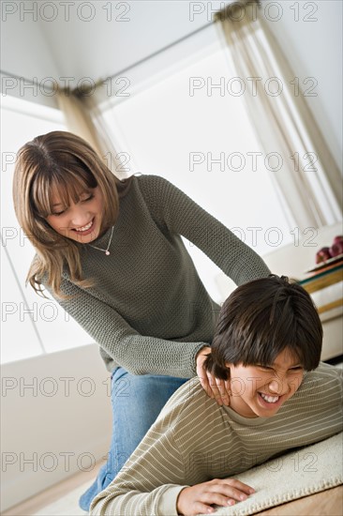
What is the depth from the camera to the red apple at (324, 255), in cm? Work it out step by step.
Edge pixels: (323, 247), (323, 262)
True size across the view: about 8.1 cm
Size in the image = 262 - 247 = 15 px
Focal length: about 670 px
Depth = focal length * true size / size in the image = 670 * 8.1 / 15 = 361.8 cm
